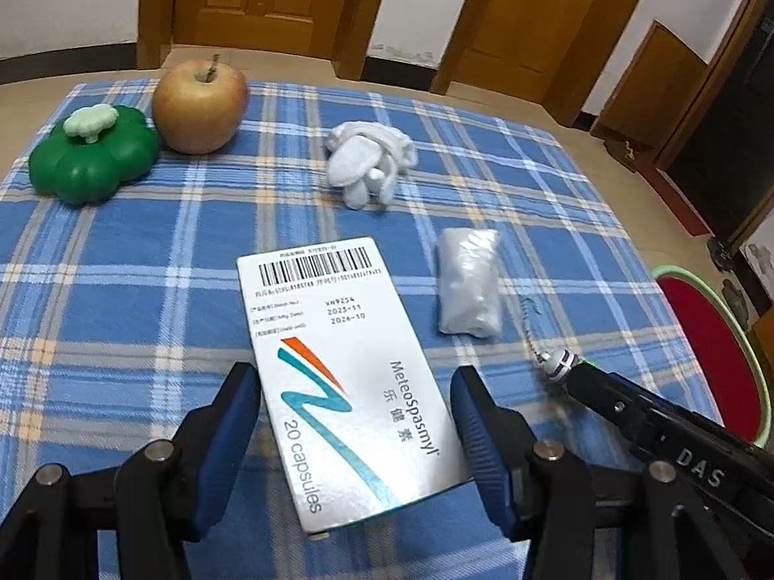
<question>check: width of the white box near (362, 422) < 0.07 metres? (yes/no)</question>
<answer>Yes.</answer>
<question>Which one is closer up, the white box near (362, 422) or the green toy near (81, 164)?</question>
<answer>white box</answer>
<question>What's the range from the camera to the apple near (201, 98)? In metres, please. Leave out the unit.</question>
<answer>0.227</answer>
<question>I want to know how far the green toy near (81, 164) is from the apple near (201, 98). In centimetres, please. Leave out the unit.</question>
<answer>8.7</answer>
